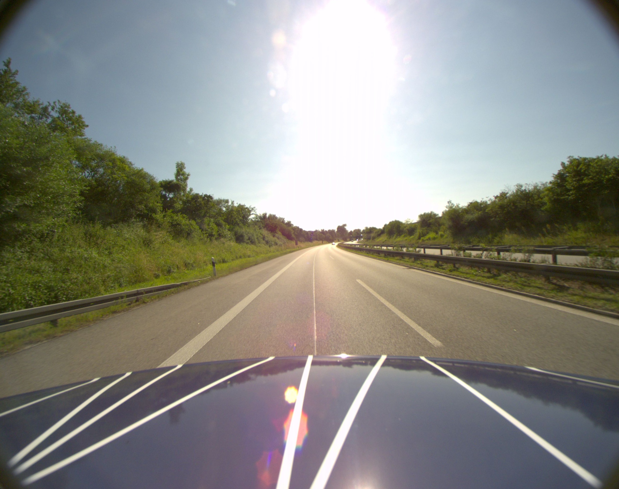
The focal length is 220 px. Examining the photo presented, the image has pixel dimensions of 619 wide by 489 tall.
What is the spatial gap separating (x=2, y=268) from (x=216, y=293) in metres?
6.94

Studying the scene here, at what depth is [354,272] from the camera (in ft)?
40.3

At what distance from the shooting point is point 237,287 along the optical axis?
28.2ft

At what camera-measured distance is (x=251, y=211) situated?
1811 inches

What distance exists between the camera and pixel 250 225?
42.5m

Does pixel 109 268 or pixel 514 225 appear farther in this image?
pixel 514 225

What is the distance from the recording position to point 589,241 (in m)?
18.3

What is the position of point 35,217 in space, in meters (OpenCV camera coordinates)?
(-10.94, -1.17, 8.64)

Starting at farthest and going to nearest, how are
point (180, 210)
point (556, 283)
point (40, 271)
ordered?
point (180, 210)
point (40, 271)
point (556, 283)

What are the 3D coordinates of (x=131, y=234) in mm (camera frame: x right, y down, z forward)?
(-12995, -911, 15746)

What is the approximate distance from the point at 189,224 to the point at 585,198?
3691 cm

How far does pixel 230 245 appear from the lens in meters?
26.4

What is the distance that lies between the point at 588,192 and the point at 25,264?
3836 centimetres

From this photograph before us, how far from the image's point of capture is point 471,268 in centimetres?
836

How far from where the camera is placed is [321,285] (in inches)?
338

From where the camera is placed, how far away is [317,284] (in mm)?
8839

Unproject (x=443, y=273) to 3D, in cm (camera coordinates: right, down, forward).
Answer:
(601, 120, 988)

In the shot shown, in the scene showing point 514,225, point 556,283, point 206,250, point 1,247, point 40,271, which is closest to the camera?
point 556,283

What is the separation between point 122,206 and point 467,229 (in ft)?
152

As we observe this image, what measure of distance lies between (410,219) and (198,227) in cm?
6382

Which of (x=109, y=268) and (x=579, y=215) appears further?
(x=579, y=215)

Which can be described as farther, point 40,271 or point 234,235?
point 234,235

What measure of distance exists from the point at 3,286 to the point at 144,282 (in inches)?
174
